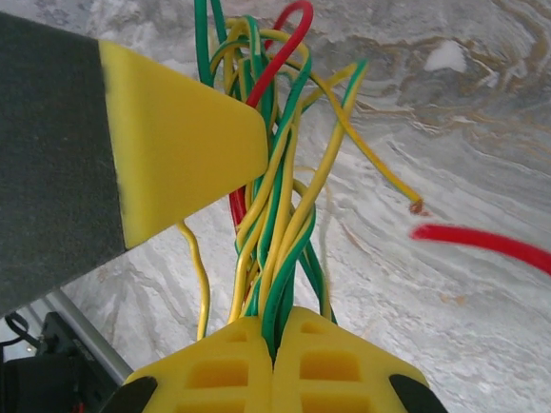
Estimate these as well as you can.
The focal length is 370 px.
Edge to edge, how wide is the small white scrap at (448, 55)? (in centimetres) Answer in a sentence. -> The real width of the small white scrap at (448, 55) is roughly 1.7 centimetres.
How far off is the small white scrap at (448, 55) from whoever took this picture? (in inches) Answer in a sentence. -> From where the picture was taken, the small white scrap at (448, 55) is about 7.9 inches away.
